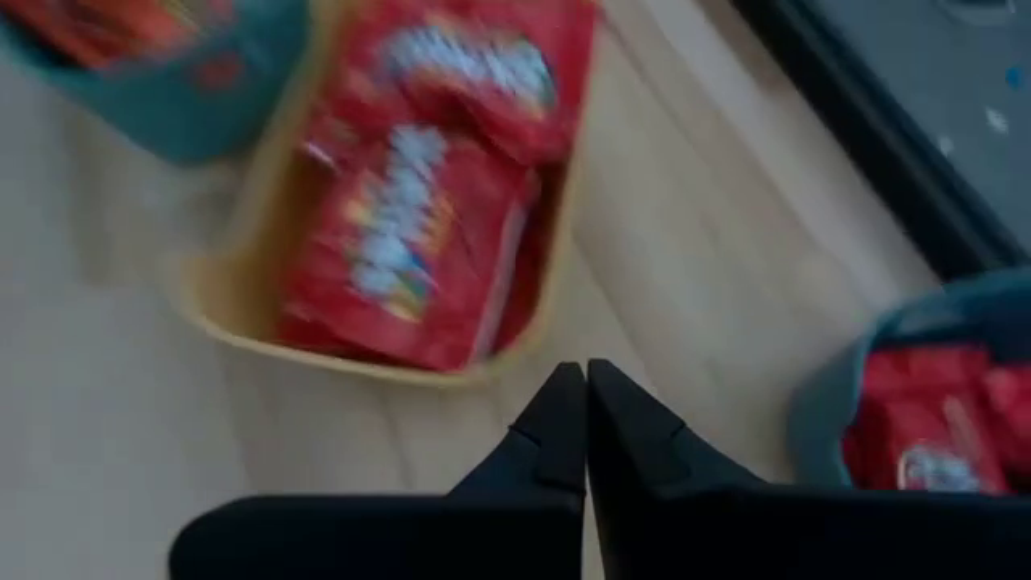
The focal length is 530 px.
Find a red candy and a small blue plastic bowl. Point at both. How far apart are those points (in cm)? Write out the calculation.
Red candy: pixel (398, 281), depth ≈ 14.3 cm
Small blue plastic bowl: pixel (190, 115), depth ≈ 19.0 cm
Difference in the image plane ≈ 10.7 cm
Depth difference = 19.0 − 14.3 = 4.7 cm
Total distance = √(difference in the image plane² + depth difference²) = √(10.7² + 4.7²) = 11.7 cm
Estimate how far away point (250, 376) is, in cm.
18.7
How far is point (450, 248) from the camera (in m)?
0.15
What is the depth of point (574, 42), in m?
0.17
